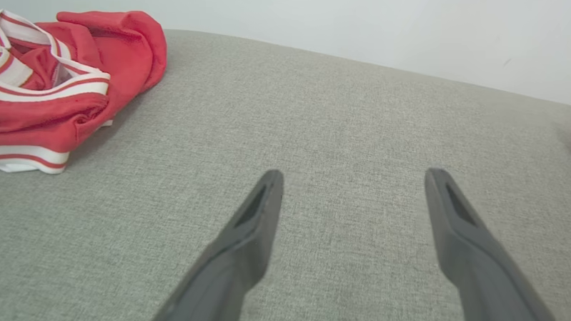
The depth of pixel (213, 149) exceeds that of pixel (428, 250) by 2.7 inches.
The camera is separated from pixel (68, 290) by 7.6 inches.
The depth at pixel (138, 56) is 14.2 inches.
